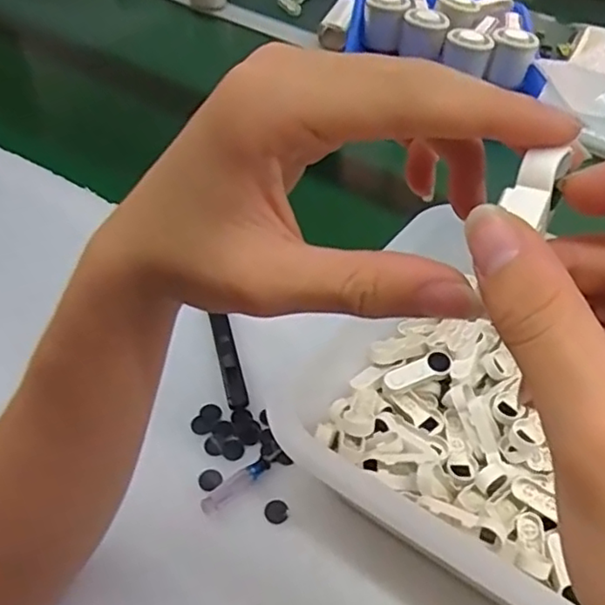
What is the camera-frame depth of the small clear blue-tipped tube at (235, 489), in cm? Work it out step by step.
Edge pixels: (202, 510), (268, 461)
True size across the line of sight ≈ 5.3 cm
Size in pixels = √((268 − 202)² + (510 − 461)²) = 82 px
Focal length ≈ 630 px
Depth = focal length × true size / size in pixels = 630 × 5.3 / 82 = 40.7 cm
